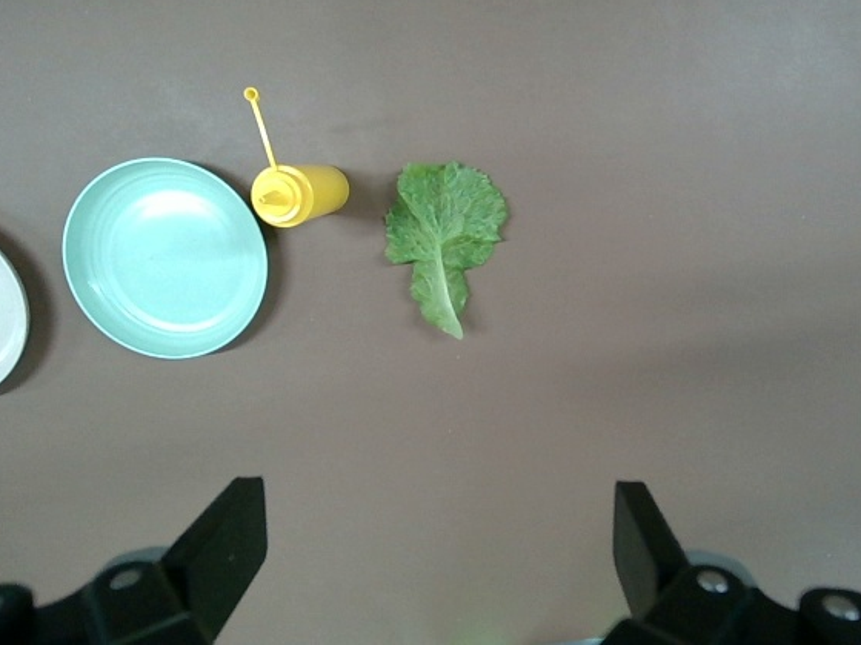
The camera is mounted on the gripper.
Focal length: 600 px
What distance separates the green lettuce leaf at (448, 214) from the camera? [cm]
roughly 58.2 cm

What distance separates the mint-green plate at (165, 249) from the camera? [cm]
roughly 59.4 cm

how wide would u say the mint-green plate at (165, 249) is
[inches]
roughly 7.8 in

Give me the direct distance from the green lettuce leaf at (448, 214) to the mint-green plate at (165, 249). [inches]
roughly 11.3 in

